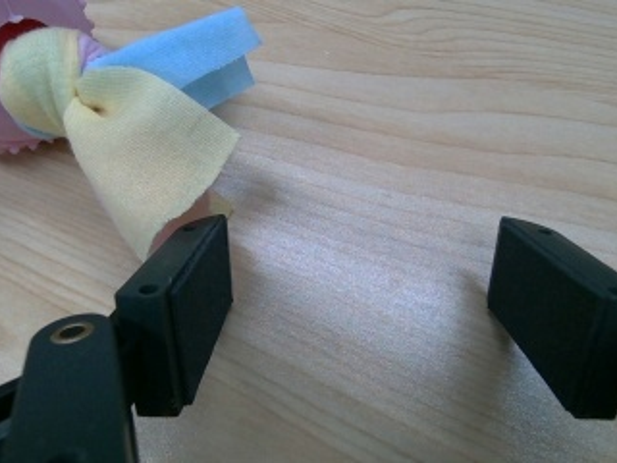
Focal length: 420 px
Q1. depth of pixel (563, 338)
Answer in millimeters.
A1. 67

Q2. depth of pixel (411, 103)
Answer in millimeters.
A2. 136

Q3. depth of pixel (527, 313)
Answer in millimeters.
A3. 77

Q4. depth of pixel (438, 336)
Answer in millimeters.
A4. 99

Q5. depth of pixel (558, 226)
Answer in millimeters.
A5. 112

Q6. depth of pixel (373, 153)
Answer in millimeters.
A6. 126

